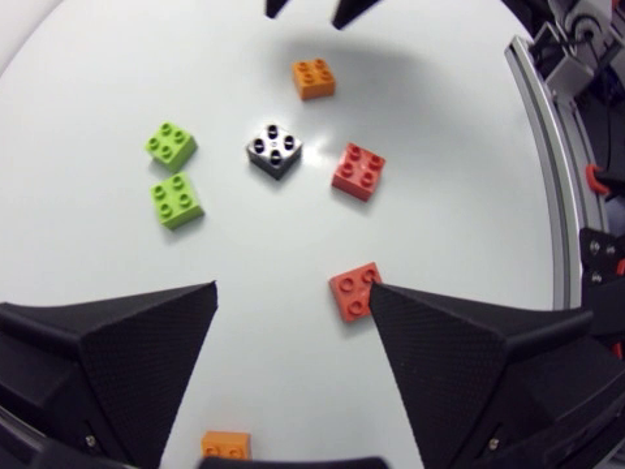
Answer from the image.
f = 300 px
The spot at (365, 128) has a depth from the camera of 0.24 m.
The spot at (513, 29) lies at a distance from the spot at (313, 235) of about 0.51 m.
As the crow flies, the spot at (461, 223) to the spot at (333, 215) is 0.11 m.
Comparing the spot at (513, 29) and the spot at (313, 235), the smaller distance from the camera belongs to the spot at (313, 235).
